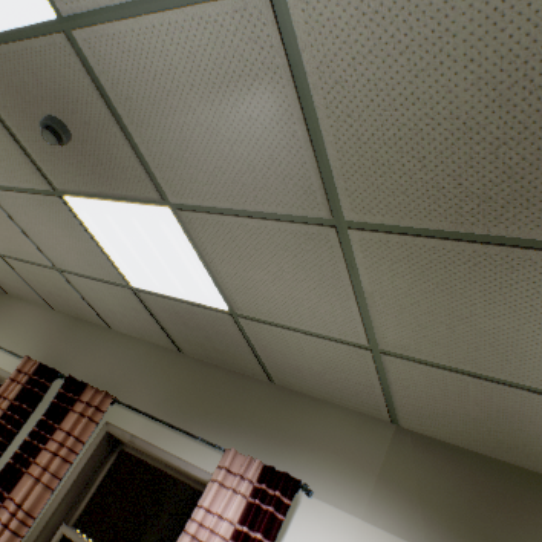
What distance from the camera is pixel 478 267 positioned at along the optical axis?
78.8 inches

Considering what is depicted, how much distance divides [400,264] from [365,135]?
663 millimetres

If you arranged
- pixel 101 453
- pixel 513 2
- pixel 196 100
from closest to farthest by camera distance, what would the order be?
1. pixel 513 2
2. pixel 196 100
3. pixel 101 453

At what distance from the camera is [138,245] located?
10.5 ft

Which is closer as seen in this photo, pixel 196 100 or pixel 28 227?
pixel 196 100

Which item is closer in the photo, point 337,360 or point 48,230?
point 337,360

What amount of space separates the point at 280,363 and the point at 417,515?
1.29 meters

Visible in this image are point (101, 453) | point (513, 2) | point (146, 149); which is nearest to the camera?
point (513, 2)

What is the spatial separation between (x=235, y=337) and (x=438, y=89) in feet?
8.23

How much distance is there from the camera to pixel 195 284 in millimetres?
3267

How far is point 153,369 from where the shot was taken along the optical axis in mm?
4541

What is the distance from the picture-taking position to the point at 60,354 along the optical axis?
16.6 feet

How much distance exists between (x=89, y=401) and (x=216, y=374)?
3.93ft

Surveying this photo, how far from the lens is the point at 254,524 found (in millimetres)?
3228

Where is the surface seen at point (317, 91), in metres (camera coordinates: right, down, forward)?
(0.15, -0.60, 1.69)

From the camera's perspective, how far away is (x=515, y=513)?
119 inches

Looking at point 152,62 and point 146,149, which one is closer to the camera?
point 152,62

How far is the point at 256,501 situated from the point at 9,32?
10.1 ft

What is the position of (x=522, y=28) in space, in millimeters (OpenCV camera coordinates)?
(615, -600, 1304)

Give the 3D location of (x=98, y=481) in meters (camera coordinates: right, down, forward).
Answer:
(-1.51, 1.84, 4.09)

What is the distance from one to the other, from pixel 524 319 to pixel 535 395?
2.01ft

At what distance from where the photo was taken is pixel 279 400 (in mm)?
3954

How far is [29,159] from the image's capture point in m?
2.98
